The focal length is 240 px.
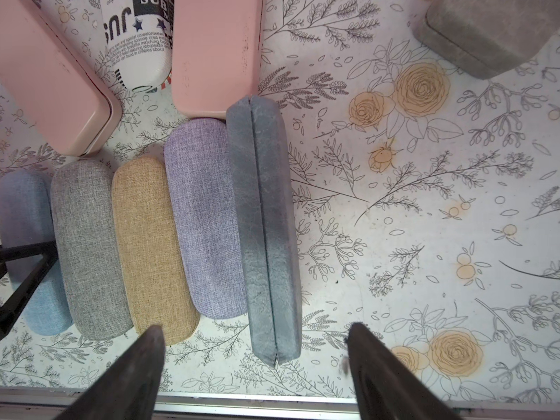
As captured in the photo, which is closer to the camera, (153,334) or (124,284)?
(153,334)

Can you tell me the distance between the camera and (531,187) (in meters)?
0.203

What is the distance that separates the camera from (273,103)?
0.144 meters

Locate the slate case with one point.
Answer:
[264,225]

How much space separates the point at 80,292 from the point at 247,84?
23.5 centimetres

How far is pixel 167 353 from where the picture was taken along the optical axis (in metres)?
0.231

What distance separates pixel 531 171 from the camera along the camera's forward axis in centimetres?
20.3

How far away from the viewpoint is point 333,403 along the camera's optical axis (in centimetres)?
22.9

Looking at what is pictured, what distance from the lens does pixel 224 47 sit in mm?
177

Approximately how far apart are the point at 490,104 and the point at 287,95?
157 mm

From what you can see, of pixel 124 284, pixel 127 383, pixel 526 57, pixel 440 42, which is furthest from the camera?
pixel 124 284

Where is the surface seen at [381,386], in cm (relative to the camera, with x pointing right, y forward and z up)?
(3.1, 7.6, -5.0)

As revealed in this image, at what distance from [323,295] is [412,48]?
0.205m

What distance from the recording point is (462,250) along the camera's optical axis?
0.207m

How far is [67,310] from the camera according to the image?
216 millimetres

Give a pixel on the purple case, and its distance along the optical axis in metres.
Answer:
[203,218], 0.184 metres

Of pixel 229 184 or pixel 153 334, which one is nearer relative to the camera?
pixel 153 334

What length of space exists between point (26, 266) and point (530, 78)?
45.6 cm

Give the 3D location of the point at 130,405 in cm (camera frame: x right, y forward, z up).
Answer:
(-4.8, 7.1, -5.8)
